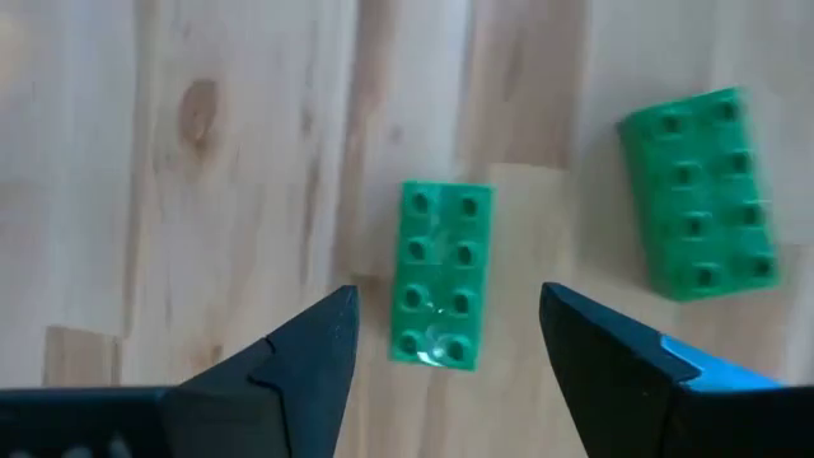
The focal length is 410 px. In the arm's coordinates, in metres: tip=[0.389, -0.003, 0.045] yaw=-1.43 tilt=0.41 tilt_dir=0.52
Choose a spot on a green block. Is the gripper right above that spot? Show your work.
Green block: at (440, 291)
Going straight down, the gripper lands at: (460, 286)
Gap right in the picture ≈ -0.006 m
Gap up in the picture ≈ -0.002 m
Picture right, in the arm's axes = (cos(yaw), sin(yaw)) = (cos(-1.43), sin(-1.43)) = (0.140, -0.990)
Picture up, in the arm's axes = (-sin(yaw), cos(yaw)) = (0.990, 0.140)
Move = gap right × picture right + gap up × picture up = -0.006 × (0.140, -0.990) + (-0.002) × (0.990, 0.140) = (-0.003, 0.006) m
Target = tip + move = (0.389, -0.003) + (-0.003, 0.006) = (0.386, 0.003) m
Distance to move = √((-0.003)² + 0.006²) = 0.007 m
Lined up (within 0.02 m)? 0.007 < 0.02, so yes
